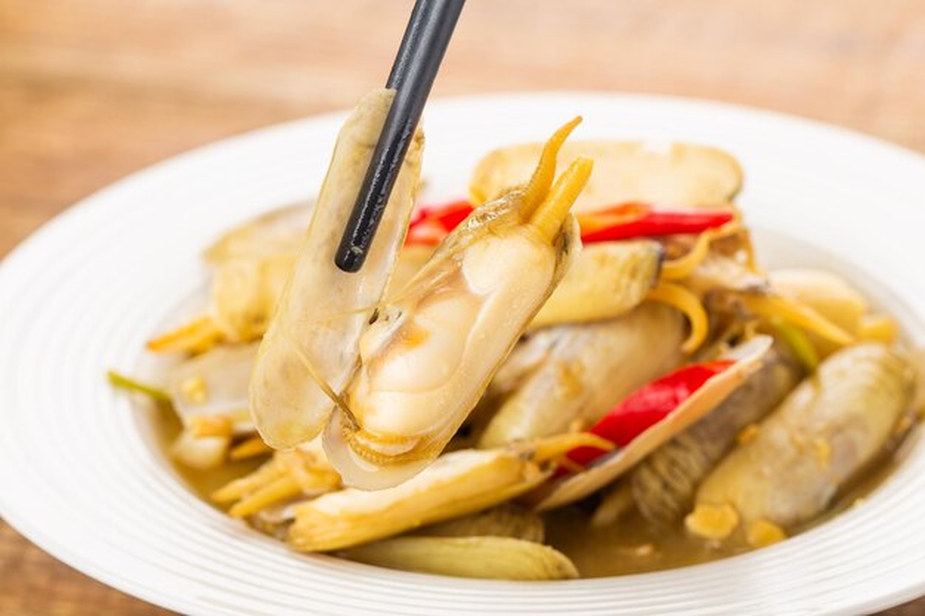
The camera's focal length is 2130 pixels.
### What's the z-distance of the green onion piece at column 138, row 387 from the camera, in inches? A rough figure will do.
15in.

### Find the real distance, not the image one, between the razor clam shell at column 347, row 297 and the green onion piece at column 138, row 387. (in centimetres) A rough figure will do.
11cm.

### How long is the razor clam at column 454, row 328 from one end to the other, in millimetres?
56mm.

